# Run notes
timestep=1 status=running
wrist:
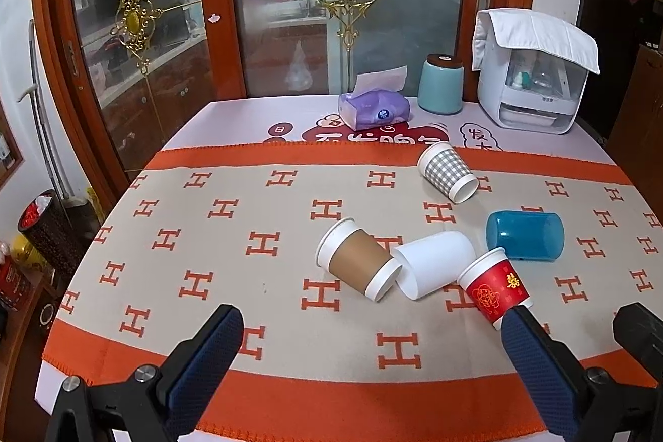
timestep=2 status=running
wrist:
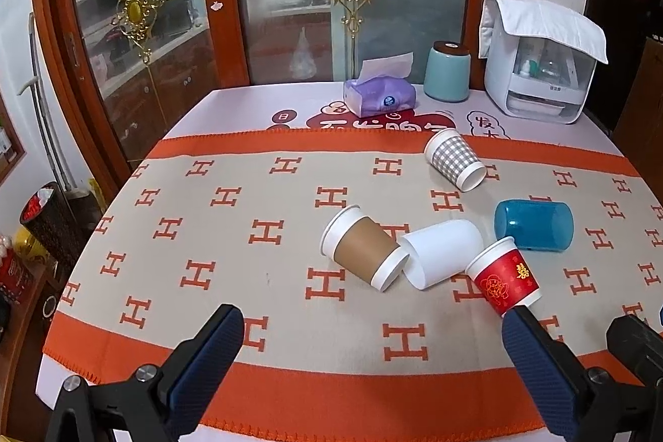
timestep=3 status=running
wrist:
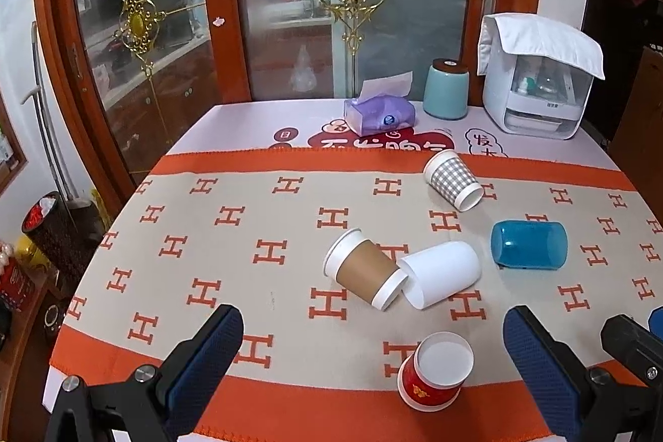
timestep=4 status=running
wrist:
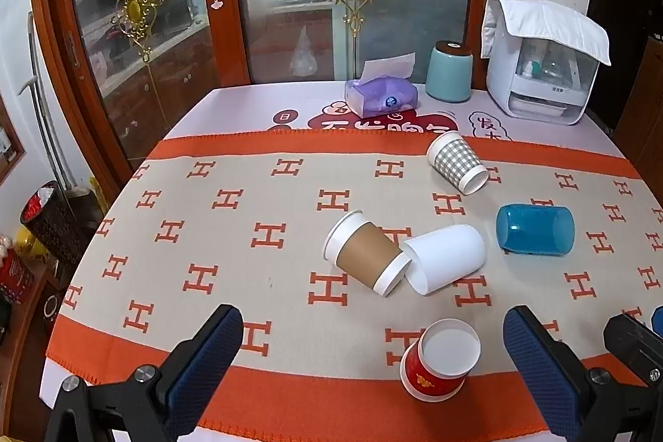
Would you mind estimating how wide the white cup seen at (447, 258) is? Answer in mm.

63 mm

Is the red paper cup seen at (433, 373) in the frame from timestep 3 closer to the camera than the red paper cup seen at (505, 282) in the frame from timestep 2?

yes

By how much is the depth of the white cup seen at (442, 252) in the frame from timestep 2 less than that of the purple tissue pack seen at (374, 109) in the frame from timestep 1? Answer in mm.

299 mm

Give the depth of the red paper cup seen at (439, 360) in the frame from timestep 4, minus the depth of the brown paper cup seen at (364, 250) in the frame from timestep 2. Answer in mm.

-92 mm

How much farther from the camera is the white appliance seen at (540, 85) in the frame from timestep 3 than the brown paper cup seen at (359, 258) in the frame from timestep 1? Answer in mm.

265 mm

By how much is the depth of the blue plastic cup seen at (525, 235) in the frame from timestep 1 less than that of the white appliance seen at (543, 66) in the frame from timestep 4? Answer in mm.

188 mm

